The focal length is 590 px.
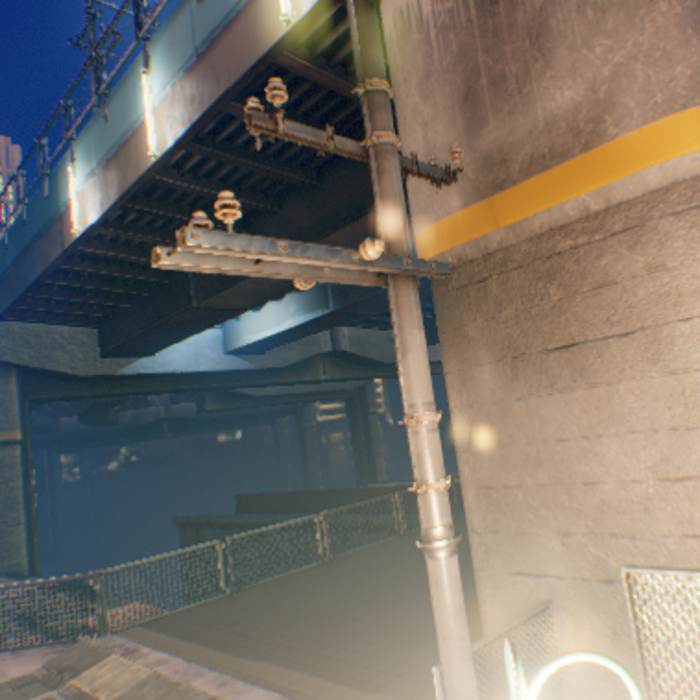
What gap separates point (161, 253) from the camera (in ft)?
10.2

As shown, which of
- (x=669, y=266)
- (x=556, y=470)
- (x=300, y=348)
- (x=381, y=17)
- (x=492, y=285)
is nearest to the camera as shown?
(x=669, y=266)

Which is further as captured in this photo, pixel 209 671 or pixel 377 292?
pixel 377 292

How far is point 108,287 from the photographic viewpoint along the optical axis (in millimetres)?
21912

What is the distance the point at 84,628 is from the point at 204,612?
224 centimetres

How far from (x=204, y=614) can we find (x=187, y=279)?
11.4 meters

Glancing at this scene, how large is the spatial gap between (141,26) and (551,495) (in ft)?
43.0

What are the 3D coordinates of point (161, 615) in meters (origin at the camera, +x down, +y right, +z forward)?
(5.17, -3.54, 12.26)

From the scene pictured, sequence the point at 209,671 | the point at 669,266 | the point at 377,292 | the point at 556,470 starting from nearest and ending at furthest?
the point at 669,266 < the point at 556,470 < the point at 209,671 < the point at 377,292

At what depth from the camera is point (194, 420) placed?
7028 centimetres

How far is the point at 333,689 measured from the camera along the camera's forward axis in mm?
7141

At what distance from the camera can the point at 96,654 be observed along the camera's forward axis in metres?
10.5

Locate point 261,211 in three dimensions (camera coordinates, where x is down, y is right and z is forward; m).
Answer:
(-3.58, -2.17, 15.82)

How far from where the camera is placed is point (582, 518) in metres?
4.75

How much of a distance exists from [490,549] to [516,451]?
1026 mm

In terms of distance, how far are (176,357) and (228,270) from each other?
2600 centimetres

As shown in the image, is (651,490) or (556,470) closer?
(651,490)

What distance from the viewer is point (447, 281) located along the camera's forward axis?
19.4 feet

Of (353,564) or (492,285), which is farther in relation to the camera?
(353,564)

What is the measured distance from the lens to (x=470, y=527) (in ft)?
19.0

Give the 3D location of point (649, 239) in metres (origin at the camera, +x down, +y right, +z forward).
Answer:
(-0.86, 2.32, 4.26)

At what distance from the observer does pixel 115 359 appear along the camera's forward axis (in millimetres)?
26803

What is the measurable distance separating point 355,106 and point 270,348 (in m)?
19.4
